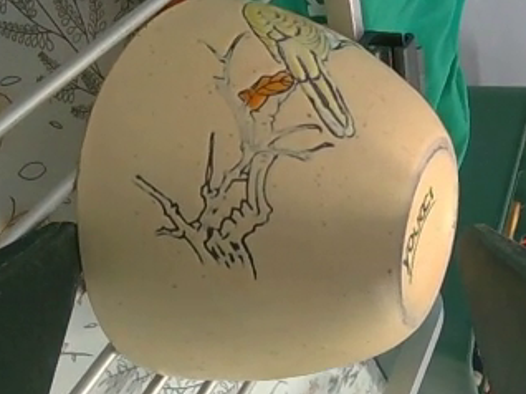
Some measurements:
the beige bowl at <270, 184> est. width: 93 mm.
